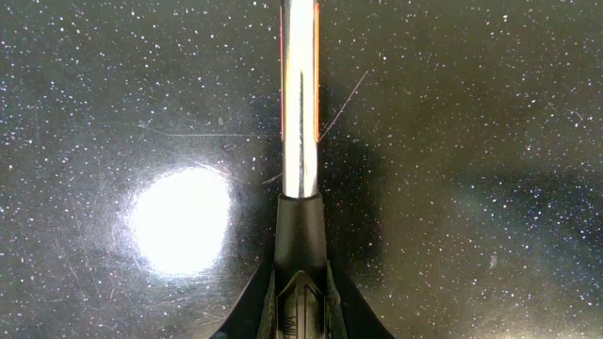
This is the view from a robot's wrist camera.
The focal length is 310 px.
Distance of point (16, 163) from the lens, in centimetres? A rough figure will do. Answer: Point (16, 163) sits about 9 cm away.
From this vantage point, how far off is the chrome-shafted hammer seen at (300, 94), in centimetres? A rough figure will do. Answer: The chrome-shafted hammer seen at (300, 94) sits about 8 cm away.
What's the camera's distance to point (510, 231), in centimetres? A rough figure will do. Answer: I'd estimate 10 cm.
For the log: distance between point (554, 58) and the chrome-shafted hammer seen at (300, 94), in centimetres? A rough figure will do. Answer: Close to 7 cm.
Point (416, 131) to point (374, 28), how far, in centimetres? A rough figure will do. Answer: 3 cm or so.
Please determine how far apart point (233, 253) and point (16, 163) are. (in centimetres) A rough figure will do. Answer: Roughly 7 cm in a straight line.
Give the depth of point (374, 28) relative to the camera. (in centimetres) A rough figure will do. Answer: Its depth is about 9 cm.
